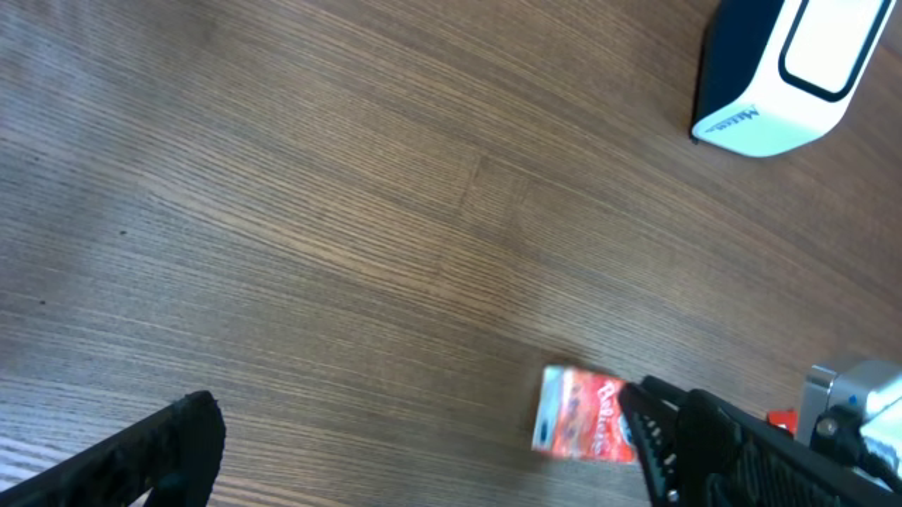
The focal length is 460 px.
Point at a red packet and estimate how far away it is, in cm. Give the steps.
Pixel: (581, 431)
Edge pixels: (583, 458), (589, 372)
Apparent size = √((589 − 583)² + (458 − 372)²) = 86 px
Physical size ≈ 5.4 cm
Distance = focal length × physical size ÷ apparent size = 460 × 5.4 ÷ 86 = 28.9 cm
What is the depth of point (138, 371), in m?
0.224
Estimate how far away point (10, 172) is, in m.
0.210
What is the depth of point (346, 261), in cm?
26.1
